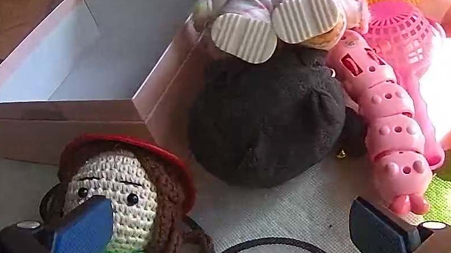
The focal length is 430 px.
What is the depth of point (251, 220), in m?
0.235
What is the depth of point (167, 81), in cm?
26.3
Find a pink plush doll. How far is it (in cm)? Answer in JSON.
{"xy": [287, 3], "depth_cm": 20.3}
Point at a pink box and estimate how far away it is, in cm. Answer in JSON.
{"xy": [113, 62], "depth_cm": 42.1}
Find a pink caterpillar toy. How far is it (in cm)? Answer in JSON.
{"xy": [394, 141], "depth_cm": 21.2}
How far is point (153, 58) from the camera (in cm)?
40.1
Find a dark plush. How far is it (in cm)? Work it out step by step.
Position in the image: (262, 123)
Edge pixels: (189, 145), (341, 87)
Span in pixels = √((341 - 189)² + (145 - 87)²) = 163 px
True span ≈ 8.6 cm
Distance = focal length × true span / span in pixels = 430 × 8.6 / 163 = 22.7 cm
